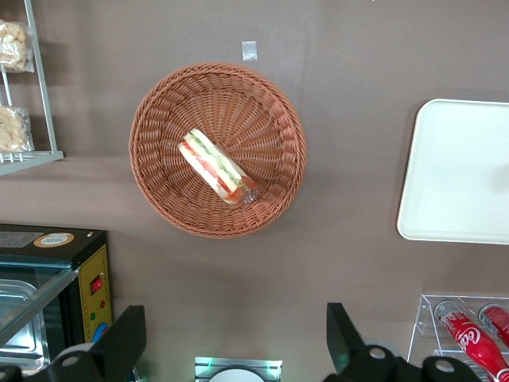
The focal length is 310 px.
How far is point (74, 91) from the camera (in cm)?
54.1
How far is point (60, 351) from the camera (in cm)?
53.8
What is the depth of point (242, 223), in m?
0.560
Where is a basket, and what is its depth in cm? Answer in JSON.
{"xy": [270, 119], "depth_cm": 53.5}
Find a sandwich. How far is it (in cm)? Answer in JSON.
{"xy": [216, 166], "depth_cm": 47.3}
